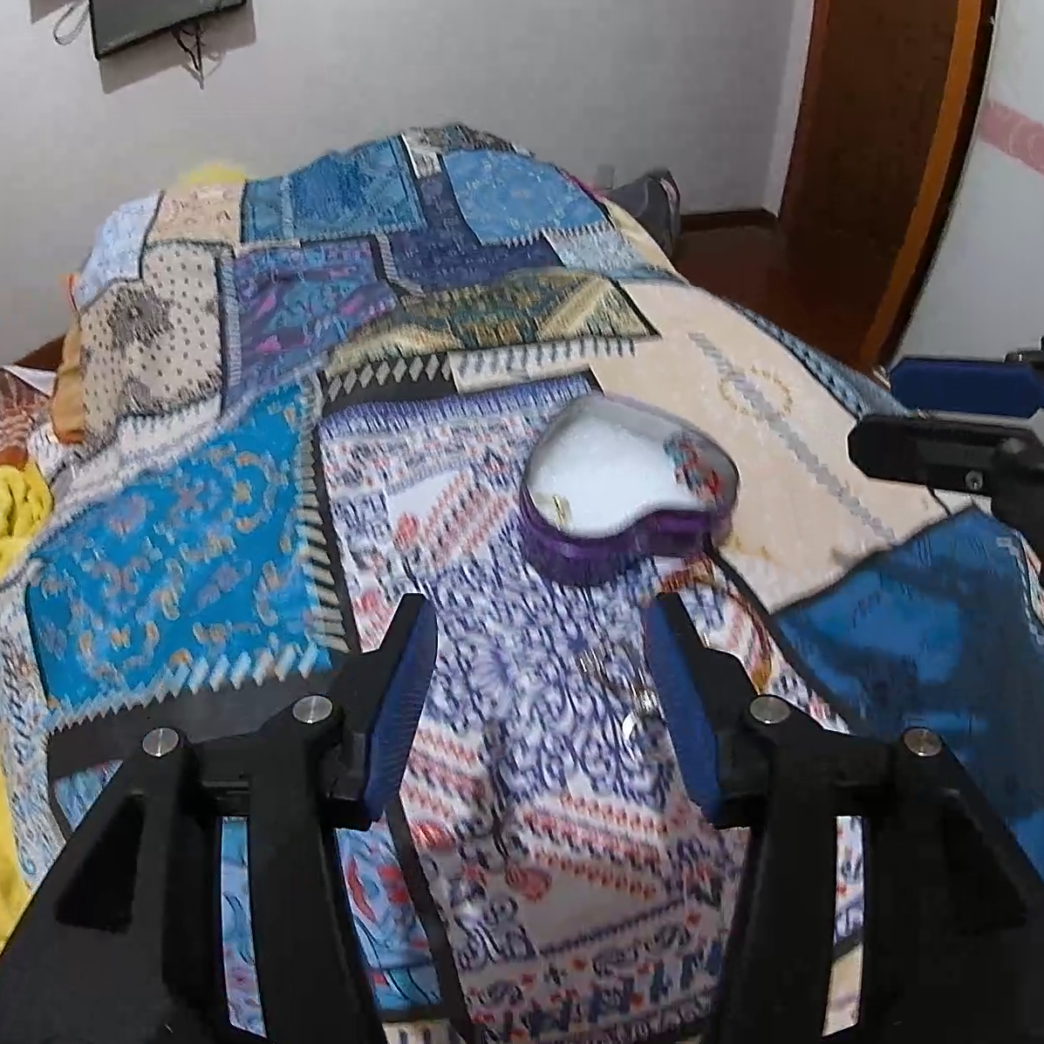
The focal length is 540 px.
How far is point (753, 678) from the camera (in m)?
0.190
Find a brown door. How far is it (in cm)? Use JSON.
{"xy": [881, 112], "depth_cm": 124.9}
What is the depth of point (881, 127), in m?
1.280
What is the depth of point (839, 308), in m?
1.673
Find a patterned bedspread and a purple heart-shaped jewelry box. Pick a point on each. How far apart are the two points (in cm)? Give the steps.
Patterned bedspread: pixel (210, 539), depth ≈ 24.3 cm
Purple heart-shaped jewelry box: pixel (629, 494), depth ≈ 23.8 cm
Offset across the image ≈ 21.6 cm
Depth offset = 24.3 - 23.8 = 0.5 cm
Distance = √(offset across the image² + depth offset²) = √(21.6² + 0.5²) = 21.6 cm
